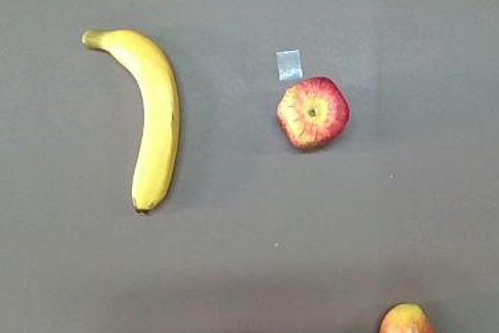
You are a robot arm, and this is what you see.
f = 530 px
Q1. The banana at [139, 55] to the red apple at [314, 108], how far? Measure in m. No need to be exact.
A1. Around 0.18m.

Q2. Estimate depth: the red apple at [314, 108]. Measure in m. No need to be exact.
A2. Around 0.53m.

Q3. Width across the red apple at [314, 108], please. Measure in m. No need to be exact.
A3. Around 0.07m.

